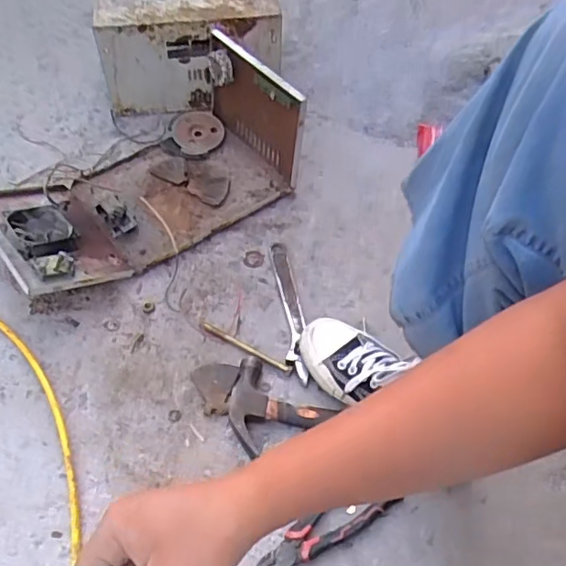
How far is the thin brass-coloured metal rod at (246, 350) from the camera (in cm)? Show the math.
Edge pixels: (200, 324), (290, 371)
Physical size ~ 13.7 cm
Size in the image = sqrt((290 - 200)**2 + (371 - 324)**2) = 102 px
Focal length ~ 560 px
Depth = focal length * physical size / size in the image = 560 * 13.7 / 102 = 75.2 cm
